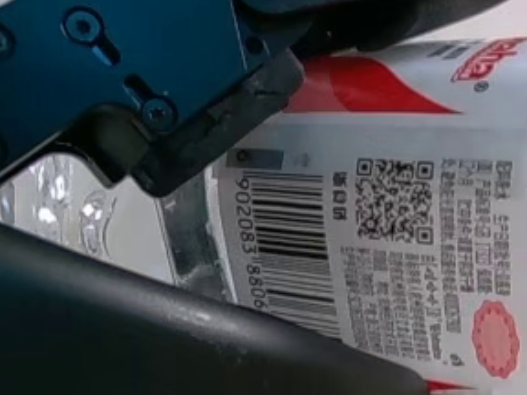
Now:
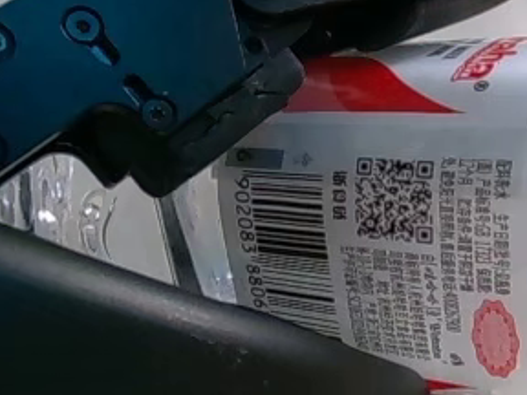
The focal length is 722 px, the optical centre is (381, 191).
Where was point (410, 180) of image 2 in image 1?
moved
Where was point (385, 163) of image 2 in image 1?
moved
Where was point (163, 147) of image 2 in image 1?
on the gripper
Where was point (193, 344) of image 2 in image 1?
on the gripper
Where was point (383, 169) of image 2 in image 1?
moved
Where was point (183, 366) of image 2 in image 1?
on the gripper
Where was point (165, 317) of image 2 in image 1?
on the gripper
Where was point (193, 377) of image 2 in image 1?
on the gripper
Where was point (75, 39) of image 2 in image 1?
on the gripper
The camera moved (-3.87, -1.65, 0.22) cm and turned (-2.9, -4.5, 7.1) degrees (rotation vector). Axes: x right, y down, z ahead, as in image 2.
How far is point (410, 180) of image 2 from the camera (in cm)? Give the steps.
Match in image 1: it moved, so can't triangulate
Depth ~ 9.0 cm
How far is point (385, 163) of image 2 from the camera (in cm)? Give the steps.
Match in image 1: it moved, so can't triangulate
Depth ~ 9.2 cm
